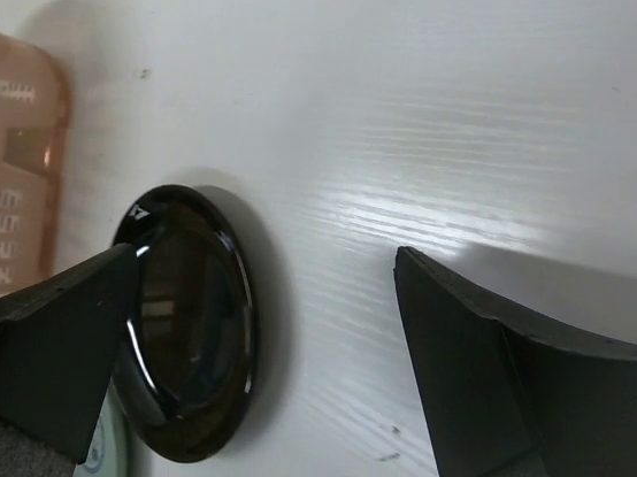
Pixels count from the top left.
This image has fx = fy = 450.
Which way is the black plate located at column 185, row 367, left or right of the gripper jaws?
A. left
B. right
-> A
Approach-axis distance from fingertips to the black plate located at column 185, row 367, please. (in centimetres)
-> 0.8 cm
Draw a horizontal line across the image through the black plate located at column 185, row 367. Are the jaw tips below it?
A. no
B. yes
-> A
